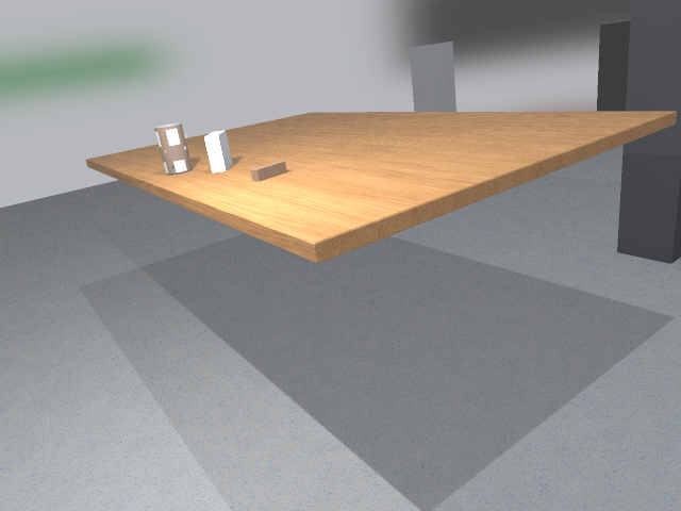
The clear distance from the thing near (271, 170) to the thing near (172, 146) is 298 millimetres.
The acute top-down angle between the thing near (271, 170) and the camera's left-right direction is 47°.
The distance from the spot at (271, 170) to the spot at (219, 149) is 200 millimetres.
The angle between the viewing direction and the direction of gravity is 69°.
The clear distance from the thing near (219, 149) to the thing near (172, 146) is 73 millimetres.
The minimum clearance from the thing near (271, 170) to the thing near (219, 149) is 170 millimetres.
